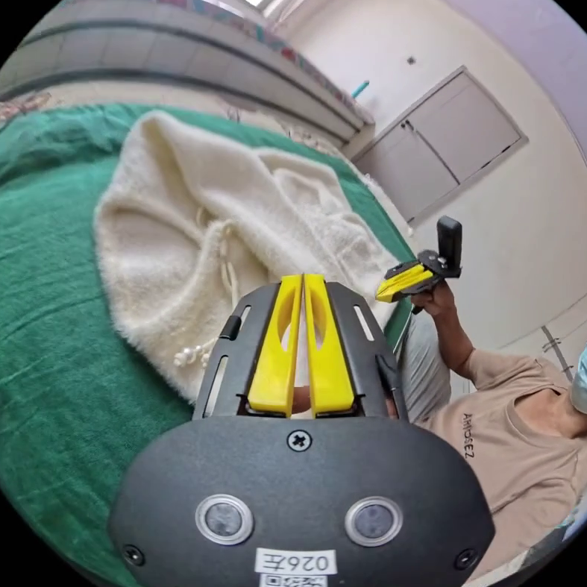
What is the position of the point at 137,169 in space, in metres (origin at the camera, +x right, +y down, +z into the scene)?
(-0.239, -0.180, 0.232)

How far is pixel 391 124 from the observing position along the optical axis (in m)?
2.022

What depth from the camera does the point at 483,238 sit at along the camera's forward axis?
6.454 feet

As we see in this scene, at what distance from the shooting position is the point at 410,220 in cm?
248.3

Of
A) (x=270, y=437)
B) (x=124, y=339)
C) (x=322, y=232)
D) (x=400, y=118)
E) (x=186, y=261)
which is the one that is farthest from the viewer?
(x=400, y=118)

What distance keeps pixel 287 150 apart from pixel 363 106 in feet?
8.725

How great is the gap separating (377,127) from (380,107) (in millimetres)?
309

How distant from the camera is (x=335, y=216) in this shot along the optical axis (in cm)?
59.0

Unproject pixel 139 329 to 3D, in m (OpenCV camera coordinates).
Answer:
(-0.161, 0.039, 0.184)

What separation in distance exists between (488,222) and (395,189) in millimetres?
1345

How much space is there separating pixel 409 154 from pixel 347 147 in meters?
0.888

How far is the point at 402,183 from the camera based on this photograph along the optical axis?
2.338 m

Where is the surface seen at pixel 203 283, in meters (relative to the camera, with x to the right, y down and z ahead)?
(-0.116, -0.012, 0.258)

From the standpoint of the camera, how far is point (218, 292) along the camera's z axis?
10.83 inches

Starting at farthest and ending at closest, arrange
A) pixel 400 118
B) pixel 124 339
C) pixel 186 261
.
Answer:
pixel 400 118
pixel 186 261
pixel 124 339

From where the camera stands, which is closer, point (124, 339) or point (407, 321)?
point (124, 339)

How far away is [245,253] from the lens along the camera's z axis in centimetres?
31.2

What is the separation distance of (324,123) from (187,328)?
254.2 centimetres

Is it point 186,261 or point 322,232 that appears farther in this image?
point 322,232

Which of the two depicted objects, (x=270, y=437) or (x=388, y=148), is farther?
(x=388, y=148)

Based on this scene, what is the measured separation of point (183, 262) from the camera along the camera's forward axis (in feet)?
0.863

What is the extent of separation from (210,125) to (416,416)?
1.015 metres

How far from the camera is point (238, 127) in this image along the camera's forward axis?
20.79 inches
